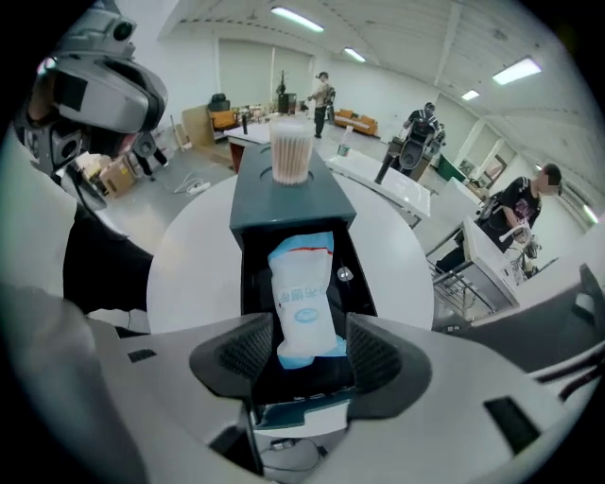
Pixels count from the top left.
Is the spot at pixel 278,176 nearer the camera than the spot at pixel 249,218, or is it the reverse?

spot at pixel 249,218

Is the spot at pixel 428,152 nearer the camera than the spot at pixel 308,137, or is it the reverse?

spot at pixel 308,137

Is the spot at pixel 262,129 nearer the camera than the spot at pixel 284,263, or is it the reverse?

spot at pixel 284,263

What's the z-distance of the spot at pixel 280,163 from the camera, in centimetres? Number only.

17.7

